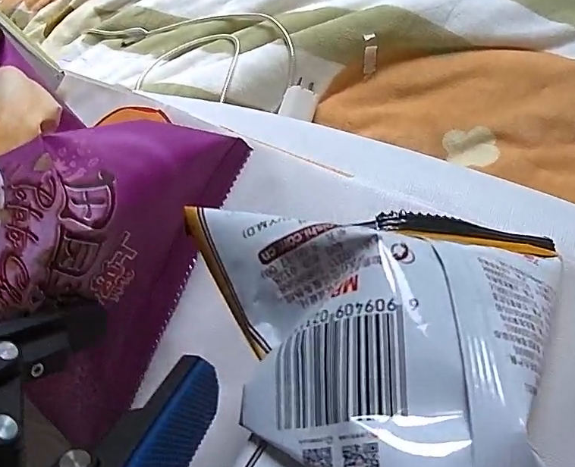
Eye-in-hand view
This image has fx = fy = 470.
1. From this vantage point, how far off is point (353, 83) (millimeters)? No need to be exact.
The camera is 406 mm from point (353, 83).
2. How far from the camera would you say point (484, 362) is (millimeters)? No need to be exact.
Estimated at 76 mm.
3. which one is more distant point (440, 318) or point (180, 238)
The more distant is point (180, 238).
